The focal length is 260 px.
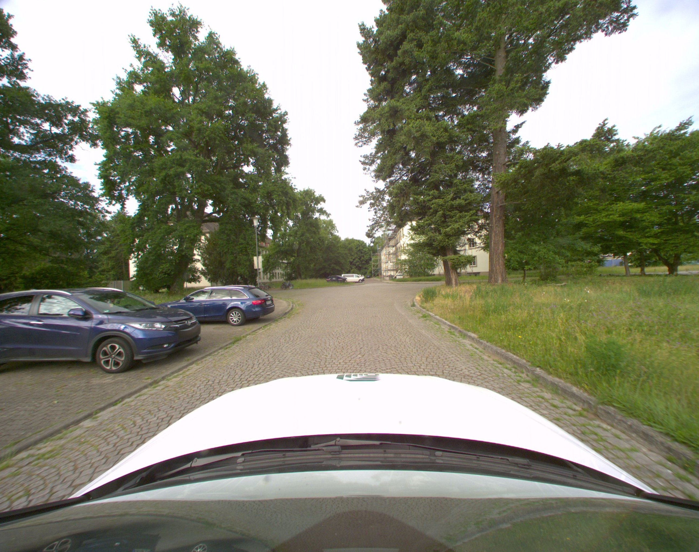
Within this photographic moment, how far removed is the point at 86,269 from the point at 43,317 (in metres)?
23.4

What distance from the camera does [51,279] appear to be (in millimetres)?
21554

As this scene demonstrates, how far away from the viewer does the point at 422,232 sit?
16.9 meters

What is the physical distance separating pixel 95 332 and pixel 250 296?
496 cm

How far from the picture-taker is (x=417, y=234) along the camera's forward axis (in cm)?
1692

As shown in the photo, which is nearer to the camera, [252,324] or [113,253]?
[252,324]

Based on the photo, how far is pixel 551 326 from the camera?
536 cm

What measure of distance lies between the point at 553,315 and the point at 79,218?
87.3 ft

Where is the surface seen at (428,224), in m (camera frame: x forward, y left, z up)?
(16.30, -4.59, 3.11)

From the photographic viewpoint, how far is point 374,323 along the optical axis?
855 centimetres

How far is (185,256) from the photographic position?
2493cm

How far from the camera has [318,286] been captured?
40820 mm

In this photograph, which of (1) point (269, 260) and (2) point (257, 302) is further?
(1) point (269, 260)

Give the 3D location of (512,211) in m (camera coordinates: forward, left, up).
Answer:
(17.57, -10.60, 4.20)

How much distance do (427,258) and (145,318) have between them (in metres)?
40.9

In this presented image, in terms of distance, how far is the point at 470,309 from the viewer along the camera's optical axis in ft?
26.7

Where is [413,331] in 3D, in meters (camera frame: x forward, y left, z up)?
(7.04, -1.58, -1.51)

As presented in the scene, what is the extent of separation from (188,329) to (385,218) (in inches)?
644

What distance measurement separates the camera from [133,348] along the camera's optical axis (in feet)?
15.9

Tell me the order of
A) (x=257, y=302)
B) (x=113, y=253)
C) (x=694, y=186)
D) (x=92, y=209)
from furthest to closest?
(x=113, y=253) > (x=694, y=186) > (x=92, y=209) > (x=257, y=302)

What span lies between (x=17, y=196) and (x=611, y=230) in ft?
130

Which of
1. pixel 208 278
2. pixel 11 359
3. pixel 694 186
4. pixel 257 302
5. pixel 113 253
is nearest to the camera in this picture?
pixel 11 359

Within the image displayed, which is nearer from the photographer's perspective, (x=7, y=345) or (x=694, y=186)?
(x=7, y=345)
